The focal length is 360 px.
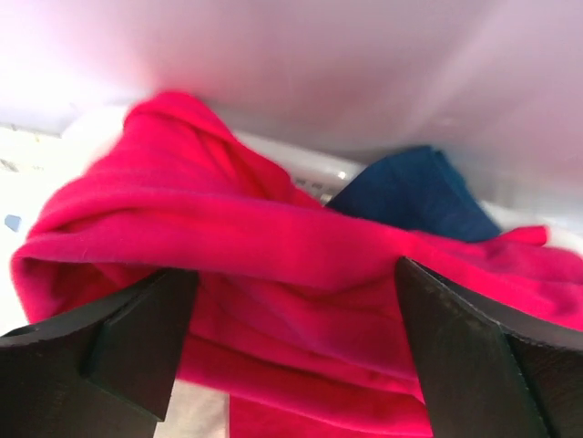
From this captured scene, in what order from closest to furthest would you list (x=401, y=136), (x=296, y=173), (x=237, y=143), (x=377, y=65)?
(x=377, y=65) < (x=237, y=143) < (x=401, y=136) < (x=296, y=173)

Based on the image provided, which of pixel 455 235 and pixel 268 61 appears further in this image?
pixel 455 235

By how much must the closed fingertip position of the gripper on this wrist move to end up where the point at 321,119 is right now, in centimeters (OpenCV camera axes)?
(1.2, -6.6, 1.7)

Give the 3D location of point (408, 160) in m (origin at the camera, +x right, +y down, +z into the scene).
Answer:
(0.054, -0.032, 0.178)

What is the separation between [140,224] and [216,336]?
0.054m

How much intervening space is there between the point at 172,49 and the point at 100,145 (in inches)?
2.75

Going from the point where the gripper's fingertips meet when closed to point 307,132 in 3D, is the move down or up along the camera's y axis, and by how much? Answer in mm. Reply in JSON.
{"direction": "up", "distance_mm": 64}

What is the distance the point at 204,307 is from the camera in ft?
0.445

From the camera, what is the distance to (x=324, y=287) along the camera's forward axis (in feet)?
0.408

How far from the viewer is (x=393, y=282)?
0.139m

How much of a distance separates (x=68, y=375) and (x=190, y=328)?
0.226 ft

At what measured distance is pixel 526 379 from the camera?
65mm

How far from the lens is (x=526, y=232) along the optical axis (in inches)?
8.06

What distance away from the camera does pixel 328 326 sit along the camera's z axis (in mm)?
131

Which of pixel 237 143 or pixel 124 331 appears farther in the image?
pixel 237 143

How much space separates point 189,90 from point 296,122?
5.0cm

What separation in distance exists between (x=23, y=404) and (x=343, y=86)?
0.429 ft

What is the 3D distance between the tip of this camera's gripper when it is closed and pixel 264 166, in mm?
45

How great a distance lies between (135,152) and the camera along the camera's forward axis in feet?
0.414

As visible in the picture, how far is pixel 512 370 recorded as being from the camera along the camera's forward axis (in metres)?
0.070

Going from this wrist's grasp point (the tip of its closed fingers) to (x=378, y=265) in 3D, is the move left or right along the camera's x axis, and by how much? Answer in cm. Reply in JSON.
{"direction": "right", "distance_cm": 3.1}

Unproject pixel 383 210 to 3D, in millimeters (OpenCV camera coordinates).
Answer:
(45, -8, 191)

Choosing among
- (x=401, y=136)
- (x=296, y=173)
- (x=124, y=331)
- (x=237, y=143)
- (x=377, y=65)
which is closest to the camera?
(x=124, y=331)

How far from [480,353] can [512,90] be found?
0.308ft

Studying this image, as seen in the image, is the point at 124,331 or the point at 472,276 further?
the point at 472,276

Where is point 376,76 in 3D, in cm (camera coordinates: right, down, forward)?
(2.8, -5.3, 12.8)

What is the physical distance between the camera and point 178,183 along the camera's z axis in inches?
4.79
